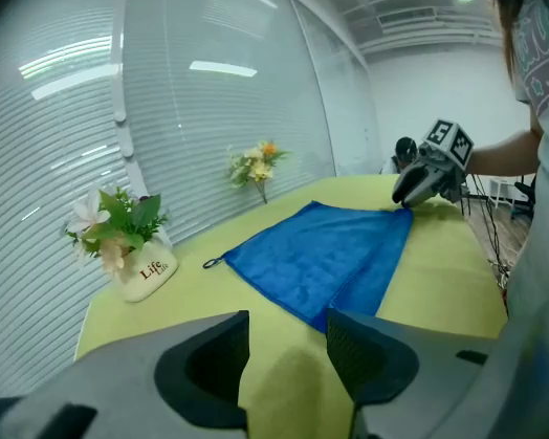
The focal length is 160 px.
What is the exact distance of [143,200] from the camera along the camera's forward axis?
0.776 ft

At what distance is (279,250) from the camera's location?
0.251 metres

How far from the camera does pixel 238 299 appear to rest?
0.182 m

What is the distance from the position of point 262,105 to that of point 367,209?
0.588 meters

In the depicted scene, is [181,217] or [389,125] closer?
[181,217]

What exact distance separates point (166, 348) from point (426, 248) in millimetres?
286

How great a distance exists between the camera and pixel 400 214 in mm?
257

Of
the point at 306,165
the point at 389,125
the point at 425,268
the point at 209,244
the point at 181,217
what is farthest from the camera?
the point at 389,125

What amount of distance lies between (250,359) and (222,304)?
0.278ft

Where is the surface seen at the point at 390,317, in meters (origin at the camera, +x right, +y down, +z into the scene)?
(0.104, 0.088, 0.105)

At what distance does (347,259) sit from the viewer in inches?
7.66

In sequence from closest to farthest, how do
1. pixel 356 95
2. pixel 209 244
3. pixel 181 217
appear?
pixel 209 244, pixel 181 217, pixel 356 95

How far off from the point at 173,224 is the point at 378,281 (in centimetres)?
49.1

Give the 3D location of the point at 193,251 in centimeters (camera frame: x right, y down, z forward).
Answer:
(-19.4, 7.5, 35.2)

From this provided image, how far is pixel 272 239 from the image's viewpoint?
287 mm

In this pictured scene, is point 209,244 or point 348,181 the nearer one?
point 209,244

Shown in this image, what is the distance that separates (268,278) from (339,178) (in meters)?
0.783

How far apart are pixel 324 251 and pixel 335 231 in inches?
2.61

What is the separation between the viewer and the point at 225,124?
50.3cm

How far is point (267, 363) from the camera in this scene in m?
0.101

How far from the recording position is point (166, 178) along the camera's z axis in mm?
396

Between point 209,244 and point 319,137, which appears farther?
point 319,137

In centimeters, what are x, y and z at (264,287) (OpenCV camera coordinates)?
(-1.3, 8.5, 18.6)
